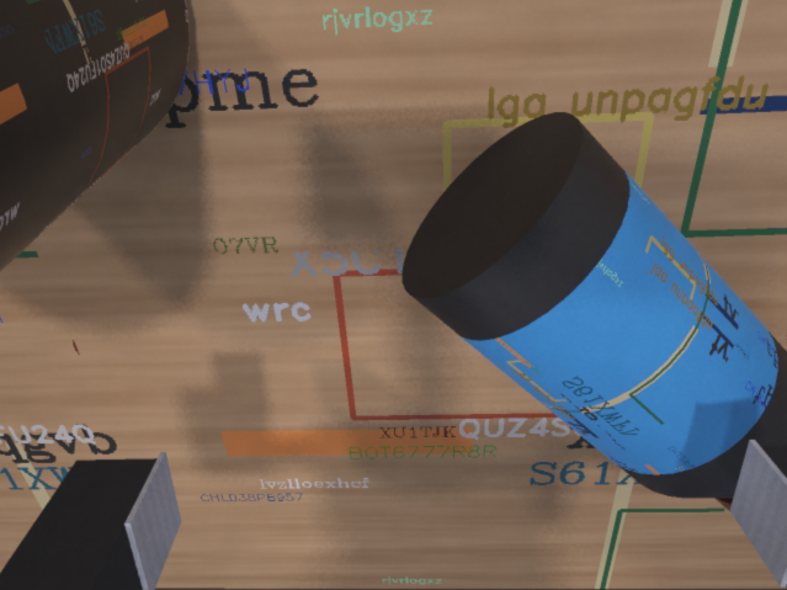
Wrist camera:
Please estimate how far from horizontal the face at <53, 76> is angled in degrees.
90°
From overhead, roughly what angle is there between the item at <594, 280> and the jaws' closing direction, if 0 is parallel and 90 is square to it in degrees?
45°
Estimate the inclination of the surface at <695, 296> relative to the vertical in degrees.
37°
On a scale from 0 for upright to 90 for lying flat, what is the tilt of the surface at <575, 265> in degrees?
66°
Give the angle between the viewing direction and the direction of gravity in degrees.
34°
